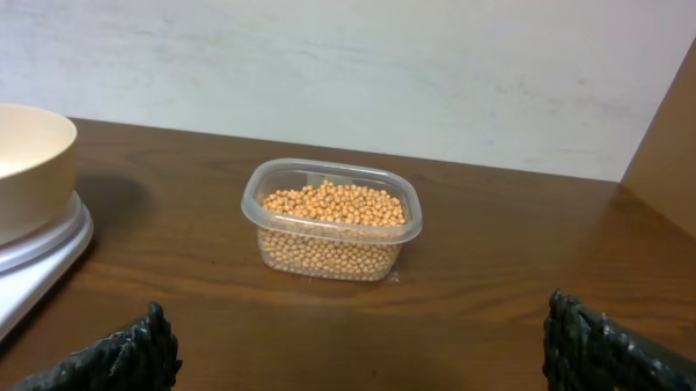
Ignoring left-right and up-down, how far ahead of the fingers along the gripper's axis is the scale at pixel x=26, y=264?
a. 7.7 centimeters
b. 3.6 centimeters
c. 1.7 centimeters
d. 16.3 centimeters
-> d.
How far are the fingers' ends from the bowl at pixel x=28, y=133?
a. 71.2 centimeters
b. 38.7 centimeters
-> b.
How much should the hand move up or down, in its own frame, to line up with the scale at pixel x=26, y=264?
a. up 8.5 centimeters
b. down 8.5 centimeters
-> b.
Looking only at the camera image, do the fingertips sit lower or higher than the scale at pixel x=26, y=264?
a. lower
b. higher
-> a.
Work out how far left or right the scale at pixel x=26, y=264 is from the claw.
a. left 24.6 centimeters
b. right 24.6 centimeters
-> a.
